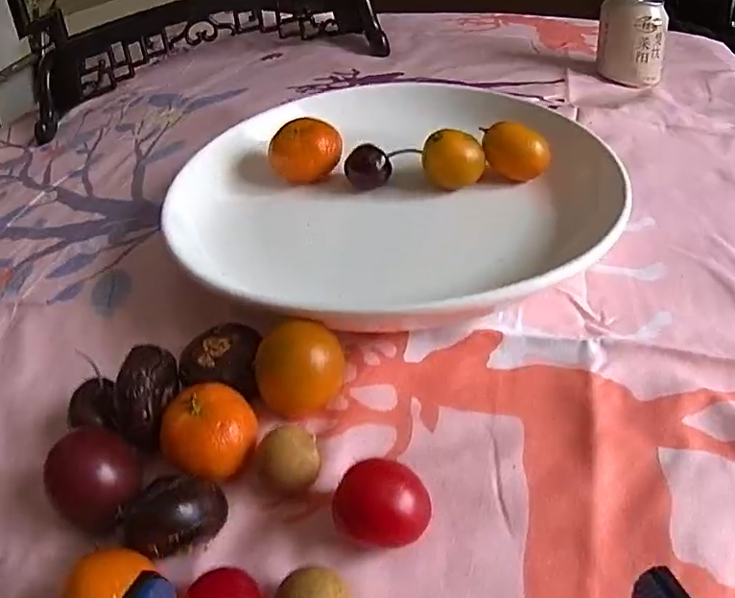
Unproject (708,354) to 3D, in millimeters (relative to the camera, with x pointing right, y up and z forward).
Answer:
(154, -20, 236)

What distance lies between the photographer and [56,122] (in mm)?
592

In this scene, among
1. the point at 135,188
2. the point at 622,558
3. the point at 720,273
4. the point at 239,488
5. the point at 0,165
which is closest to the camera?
the point at 622,558

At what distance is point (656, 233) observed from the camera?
0.307 metres

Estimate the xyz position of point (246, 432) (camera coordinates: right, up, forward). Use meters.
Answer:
(-0.045, -0.048, 0.211)

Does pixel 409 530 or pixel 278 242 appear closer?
pixel 409 530

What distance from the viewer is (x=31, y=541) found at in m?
0.201

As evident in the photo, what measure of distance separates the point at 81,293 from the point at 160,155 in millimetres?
169

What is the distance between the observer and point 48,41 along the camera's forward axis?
0.565 metres

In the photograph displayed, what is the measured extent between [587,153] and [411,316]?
0.600 feet

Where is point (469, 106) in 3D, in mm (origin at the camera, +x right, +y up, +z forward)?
(69, 139, 400)

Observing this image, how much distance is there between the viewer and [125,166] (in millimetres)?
454

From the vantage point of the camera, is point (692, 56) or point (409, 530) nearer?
point (409, 530)

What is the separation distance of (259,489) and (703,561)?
165 mm

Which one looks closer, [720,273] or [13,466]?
[13,466]

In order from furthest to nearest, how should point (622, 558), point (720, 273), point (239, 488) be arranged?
point (720, 273)
point (239, 488)
point (622, 558)

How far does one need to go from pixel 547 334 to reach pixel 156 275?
21.5 cm

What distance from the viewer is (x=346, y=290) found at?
0.286 meters

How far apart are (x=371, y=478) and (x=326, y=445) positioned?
0.045 m

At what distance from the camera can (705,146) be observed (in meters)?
0.387

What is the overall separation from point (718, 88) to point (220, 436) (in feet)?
1.828

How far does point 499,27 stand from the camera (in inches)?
26.09

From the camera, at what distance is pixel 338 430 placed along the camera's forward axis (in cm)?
22.8
